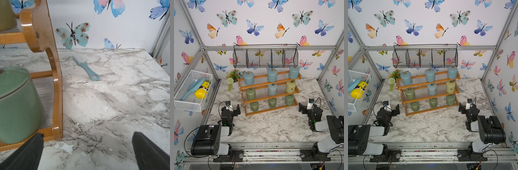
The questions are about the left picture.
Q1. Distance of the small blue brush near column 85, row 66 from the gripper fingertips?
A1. 27.2 cm

